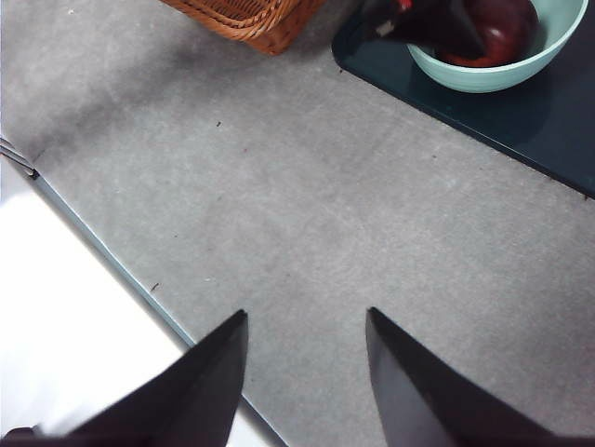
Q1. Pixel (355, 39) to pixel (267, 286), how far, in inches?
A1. Around 9.1 in.

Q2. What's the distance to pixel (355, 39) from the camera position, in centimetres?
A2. I'd say 37.5 cm.

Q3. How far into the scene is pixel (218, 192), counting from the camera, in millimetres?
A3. It's roughly 365 mm from the lens.

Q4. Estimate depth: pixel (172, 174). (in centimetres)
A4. Its depth is about 38.7 cm.

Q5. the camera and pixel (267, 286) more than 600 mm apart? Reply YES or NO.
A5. NO

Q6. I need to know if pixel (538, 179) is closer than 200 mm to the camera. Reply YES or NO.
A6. NO

